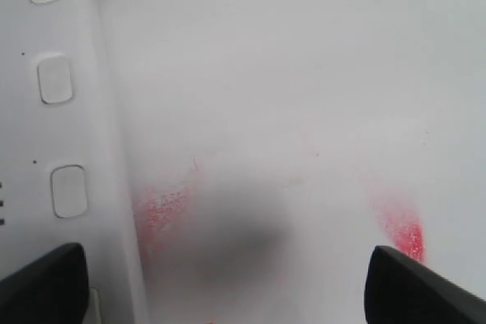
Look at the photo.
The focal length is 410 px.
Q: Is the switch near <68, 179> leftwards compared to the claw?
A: yes
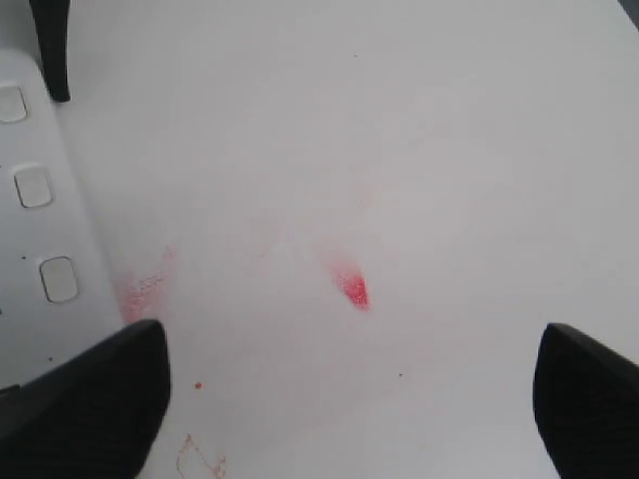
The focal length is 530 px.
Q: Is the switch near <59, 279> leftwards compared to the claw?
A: yes
